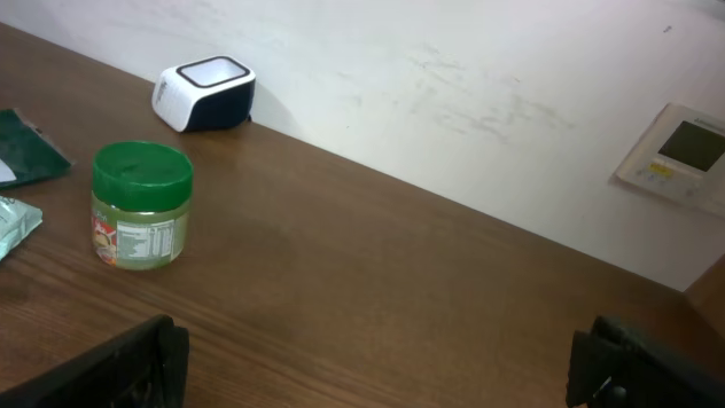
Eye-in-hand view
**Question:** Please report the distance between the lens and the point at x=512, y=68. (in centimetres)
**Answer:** 54.2 centimeters.

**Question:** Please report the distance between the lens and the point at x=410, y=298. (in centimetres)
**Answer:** 38.7 centimeters.

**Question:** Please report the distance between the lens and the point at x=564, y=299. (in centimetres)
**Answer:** 49.7 centimeters.

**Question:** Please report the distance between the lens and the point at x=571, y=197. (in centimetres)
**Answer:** 61.6 centimeters.

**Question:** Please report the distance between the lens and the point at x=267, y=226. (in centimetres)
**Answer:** 40.4 centimeters.

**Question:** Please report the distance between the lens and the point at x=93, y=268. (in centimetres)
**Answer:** 28.2 centimeters.

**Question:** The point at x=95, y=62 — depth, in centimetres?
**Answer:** 60.7 centimeters.

